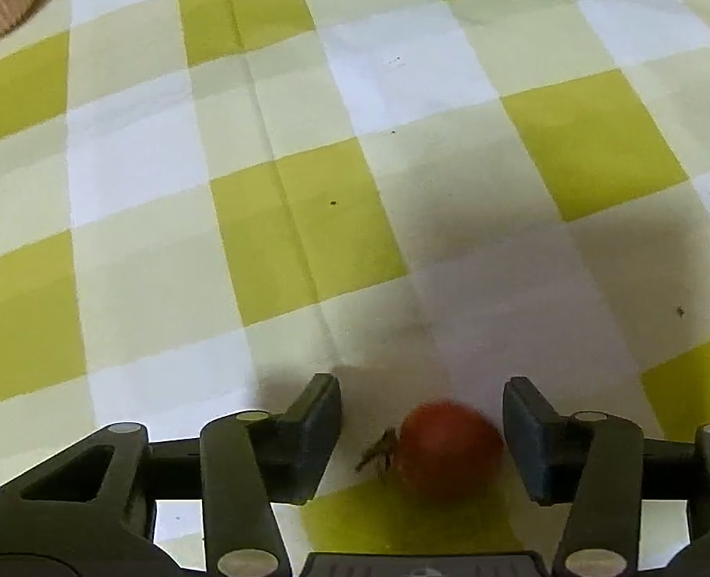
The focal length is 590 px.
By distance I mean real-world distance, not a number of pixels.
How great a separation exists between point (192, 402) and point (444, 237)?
9.7 centimetres

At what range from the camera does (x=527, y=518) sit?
0.516ft

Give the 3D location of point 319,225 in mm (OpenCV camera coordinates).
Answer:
(-12, -21, 196)

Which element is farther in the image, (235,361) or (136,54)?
(136,54)

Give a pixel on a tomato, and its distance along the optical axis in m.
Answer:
[450, 450], 0.149 m

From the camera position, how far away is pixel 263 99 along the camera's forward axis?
0.216 m

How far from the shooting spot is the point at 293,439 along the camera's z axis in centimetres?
11.4

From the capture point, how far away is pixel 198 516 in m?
0.163

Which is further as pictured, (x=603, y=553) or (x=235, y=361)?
(x=235, y=361)

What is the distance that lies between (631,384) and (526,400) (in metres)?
0.060

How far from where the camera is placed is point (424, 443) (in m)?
0.151

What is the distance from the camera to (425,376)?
176 mm

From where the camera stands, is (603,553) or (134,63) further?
(134,63)

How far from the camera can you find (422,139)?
0.674 feet

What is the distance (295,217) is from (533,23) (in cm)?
13.0

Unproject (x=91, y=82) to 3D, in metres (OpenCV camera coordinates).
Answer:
(-0.116, -0.086, 0.226)

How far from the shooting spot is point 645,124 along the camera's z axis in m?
0.201

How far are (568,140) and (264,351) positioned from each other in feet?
0.428
